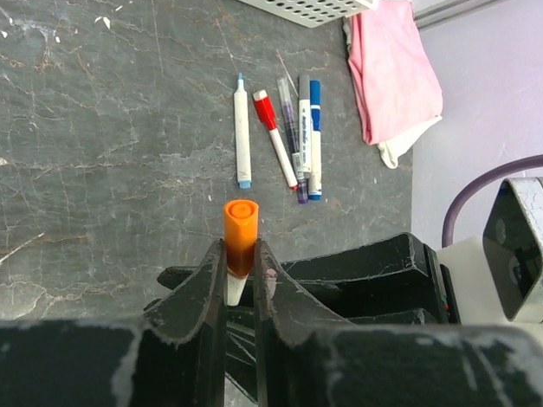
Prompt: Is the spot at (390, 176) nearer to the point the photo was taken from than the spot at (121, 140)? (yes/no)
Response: no

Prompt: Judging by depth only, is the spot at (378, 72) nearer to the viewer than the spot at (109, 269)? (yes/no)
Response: no

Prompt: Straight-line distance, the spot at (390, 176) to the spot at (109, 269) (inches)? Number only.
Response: 19

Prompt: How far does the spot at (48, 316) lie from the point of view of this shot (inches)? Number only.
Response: 9

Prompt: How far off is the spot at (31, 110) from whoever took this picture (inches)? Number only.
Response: 9

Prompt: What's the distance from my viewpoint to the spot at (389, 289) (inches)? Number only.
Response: 7

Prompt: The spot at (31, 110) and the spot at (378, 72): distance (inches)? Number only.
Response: 18

